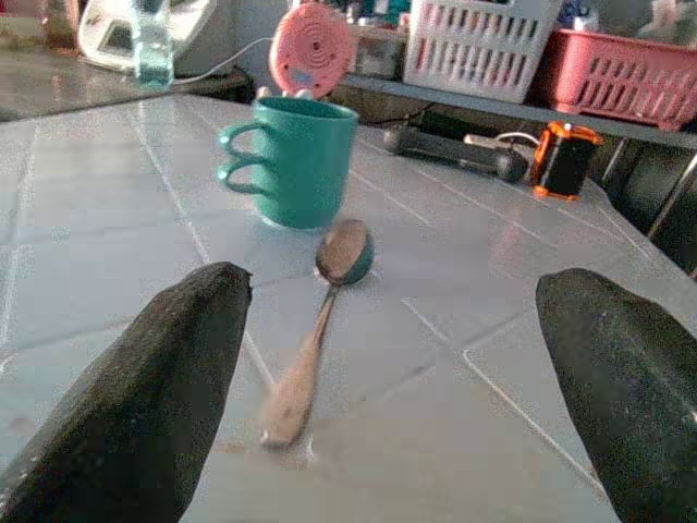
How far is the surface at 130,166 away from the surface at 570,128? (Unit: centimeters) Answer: 52.4 cm
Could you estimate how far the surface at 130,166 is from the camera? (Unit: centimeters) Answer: 42.7 cm
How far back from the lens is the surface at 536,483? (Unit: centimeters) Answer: 18.1 cm
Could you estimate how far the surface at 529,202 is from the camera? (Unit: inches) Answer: 21.6 in
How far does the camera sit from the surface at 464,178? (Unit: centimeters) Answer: 58.8 cm
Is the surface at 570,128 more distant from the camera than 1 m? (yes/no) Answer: no
